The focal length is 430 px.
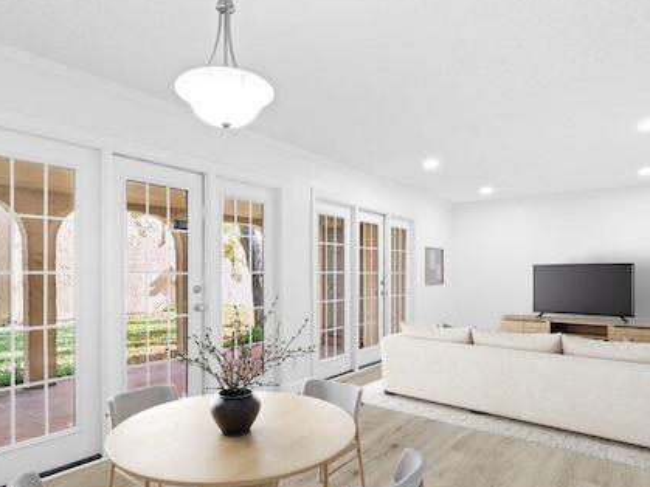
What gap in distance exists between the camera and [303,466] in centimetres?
140

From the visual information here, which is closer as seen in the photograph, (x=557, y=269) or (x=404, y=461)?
(x=404, y=461)

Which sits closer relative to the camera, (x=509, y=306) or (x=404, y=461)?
(x=404, y=461)

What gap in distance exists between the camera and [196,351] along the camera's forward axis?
11.4ft

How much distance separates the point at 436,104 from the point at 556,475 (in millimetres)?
2670

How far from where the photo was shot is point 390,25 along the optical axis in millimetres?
2337

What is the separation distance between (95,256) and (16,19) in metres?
1.38

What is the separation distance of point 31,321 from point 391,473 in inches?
95.5

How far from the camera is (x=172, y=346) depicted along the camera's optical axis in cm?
335

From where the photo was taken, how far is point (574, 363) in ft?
10.8

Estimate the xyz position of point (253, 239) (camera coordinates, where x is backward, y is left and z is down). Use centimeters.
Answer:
(-408, 67, -2)

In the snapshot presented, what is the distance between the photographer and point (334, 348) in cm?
505

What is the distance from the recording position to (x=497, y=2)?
216 centimetres

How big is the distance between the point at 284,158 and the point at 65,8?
2.39m

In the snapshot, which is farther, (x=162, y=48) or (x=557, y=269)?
(x=557, y=269)

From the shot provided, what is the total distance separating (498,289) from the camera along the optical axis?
24.6 feet

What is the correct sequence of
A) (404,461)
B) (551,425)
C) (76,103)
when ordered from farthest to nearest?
(551,425), (76,103), (404,461)

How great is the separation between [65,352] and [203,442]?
66.6 inches

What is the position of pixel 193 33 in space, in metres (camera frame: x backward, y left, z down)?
(-2.40, 0.71, -1.12)

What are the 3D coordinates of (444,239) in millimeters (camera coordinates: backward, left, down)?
(-7646, -2072, -43)

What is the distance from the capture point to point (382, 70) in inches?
112

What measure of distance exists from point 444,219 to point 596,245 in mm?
2292

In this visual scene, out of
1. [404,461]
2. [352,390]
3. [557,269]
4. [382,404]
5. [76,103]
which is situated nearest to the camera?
[404,461]
